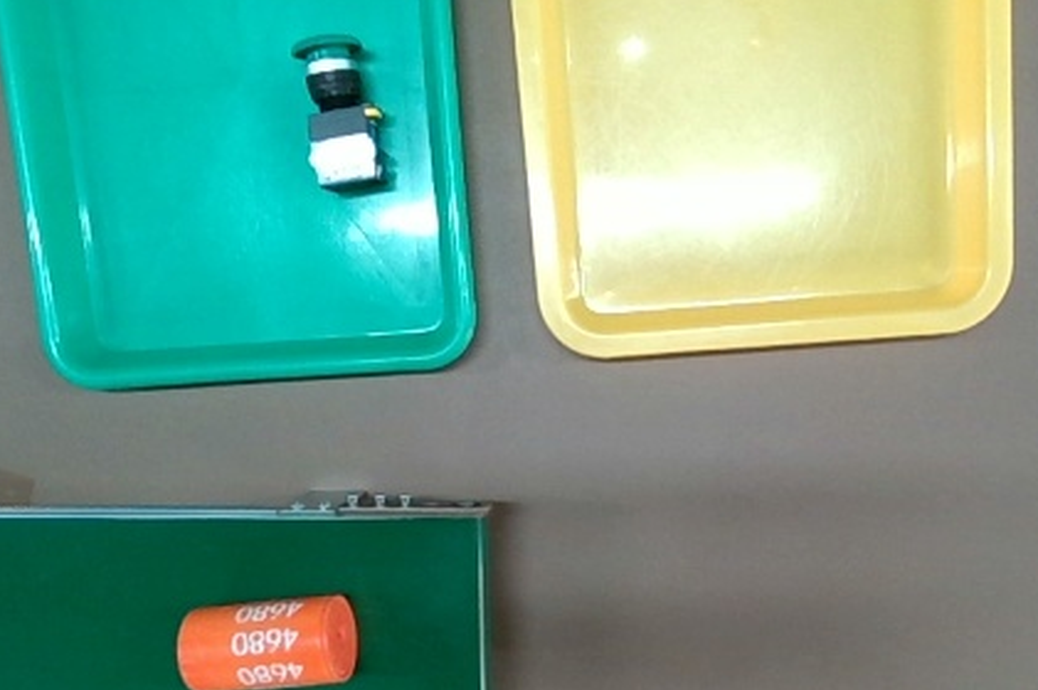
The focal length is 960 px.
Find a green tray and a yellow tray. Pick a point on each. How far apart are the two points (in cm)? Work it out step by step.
Green tray: at (193, 257), depth ≈ 56.3 cm
Yellow tray: at (768, 70), depth ≈ 53.7 cm
Difference across the image ≈ 35.0 cm
Depth difference = 56.3 - 53.7 = 2.6 cm
Straight-line distance = √(difference across the image² + depth difference²) = √(35.0² + 2.6²) = 35.1 cm
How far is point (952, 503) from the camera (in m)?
0.573
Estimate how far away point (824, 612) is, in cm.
58.6
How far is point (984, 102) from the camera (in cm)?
51.9
